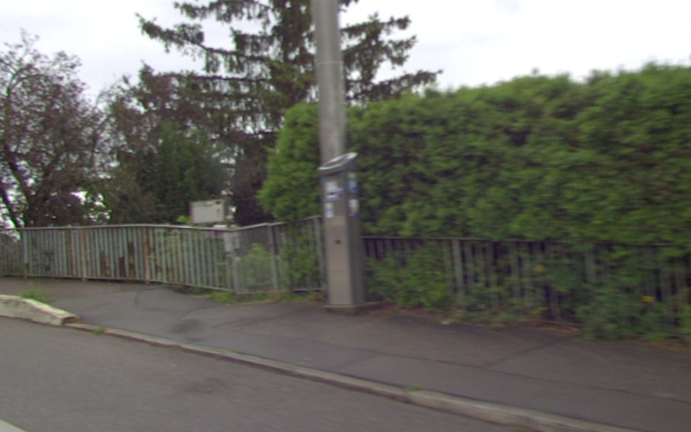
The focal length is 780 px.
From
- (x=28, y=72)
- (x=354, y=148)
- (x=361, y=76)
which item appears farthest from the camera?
(x=361, y=76)

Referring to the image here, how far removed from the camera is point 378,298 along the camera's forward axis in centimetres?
920

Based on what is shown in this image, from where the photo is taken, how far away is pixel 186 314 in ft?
33.9

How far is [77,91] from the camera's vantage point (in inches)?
672

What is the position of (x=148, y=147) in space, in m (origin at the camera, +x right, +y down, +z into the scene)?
(-4.15, -1.43, 16.66)

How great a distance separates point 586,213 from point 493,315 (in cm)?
144

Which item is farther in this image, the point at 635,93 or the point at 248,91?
the point at 248,91

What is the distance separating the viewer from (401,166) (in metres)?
9.25

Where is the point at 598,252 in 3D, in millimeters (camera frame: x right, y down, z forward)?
(2399, 338, 7298)

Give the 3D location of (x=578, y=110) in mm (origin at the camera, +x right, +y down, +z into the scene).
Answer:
(2474, -1080, 8118)

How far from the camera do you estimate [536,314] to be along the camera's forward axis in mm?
7597

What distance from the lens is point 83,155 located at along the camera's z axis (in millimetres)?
15928

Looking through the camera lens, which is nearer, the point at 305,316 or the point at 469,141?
the point at 469,141

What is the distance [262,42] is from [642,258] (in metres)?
17.5

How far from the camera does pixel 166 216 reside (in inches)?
643

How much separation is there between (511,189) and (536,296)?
1.11 meters

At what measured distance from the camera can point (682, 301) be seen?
24.2 feet

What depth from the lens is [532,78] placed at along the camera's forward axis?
868cm

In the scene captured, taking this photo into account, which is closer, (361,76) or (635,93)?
(635,93)

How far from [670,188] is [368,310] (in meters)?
3.62

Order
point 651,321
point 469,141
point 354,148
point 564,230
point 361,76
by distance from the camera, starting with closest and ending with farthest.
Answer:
point 651,321 < point 564,230 < point 469,141 < point 354,148 < point 361,76

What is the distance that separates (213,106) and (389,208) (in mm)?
13097

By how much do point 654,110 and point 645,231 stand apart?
105 cm
